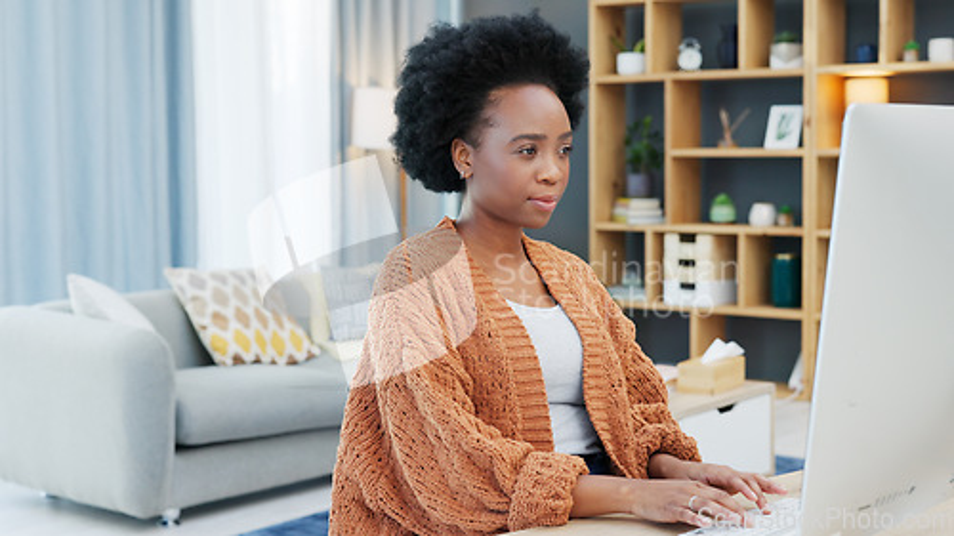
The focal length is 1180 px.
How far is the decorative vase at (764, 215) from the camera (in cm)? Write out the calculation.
Endpoints: (748, 214), (777, 214)
True span: about 12.4 cm
Span in pixels = 777 - 748 = 29 px
Depth = focal length * true span / span in pixels = 1180 * 12.4 / 29 = 504.6 cm
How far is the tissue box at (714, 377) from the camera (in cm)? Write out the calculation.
Endpoints: (676, 378), (745, 373)
True span: about 20.8 cm
Span in pixels = sqrt((745 - 676)^2 + (378 - 373)^2) = 69 px
Depth = focal length * true span / span in pixels = 1180 * 20.8 / 69 = 355.7 cm
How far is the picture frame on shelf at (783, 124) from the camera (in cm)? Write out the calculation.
Endpoints: (783, 104), (783, 150)
True span: about 19.5 cm
Span in pixels = 150 - 104 = 46 px
Depth = focal length * true span / span in pixels = 1180 * 19.5 / 46 = 500.2 cm
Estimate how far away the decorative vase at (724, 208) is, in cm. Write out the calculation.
Endpoints: (722, 192), (722, 223)
True span: about 13.9 cm
Span in pixels = 223 - 192 = 31 px
Depth = focal length * true span / span in pixels = 1180 * 13.9 / 31 = 529.1 cm
